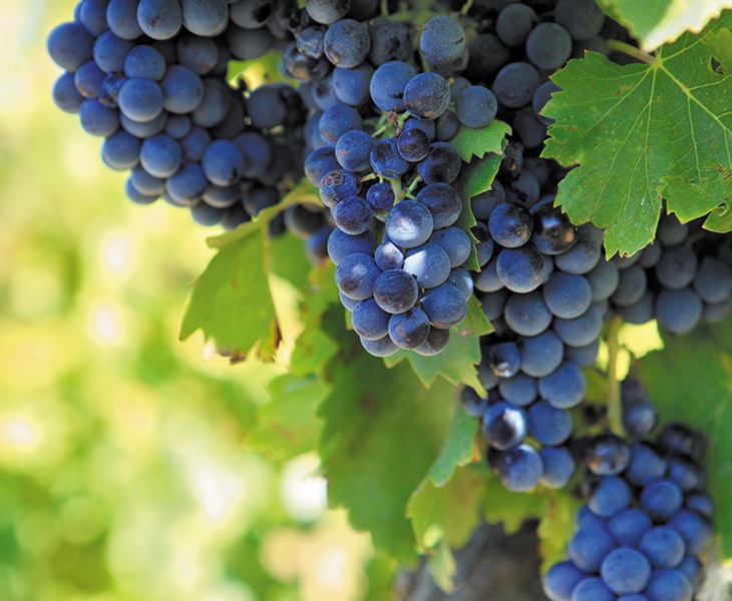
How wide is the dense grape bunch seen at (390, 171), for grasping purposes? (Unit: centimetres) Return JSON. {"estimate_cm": 5.6}
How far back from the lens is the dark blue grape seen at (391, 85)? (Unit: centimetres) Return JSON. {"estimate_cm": 37.6}
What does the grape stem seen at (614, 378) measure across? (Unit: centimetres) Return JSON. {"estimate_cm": 0.3}
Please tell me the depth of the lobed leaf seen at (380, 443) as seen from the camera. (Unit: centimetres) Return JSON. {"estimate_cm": 48.1}
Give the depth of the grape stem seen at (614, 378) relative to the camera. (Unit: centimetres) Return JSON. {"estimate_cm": 44.8}
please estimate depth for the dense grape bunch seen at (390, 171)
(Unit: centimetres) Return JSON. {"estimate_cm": 36.7}
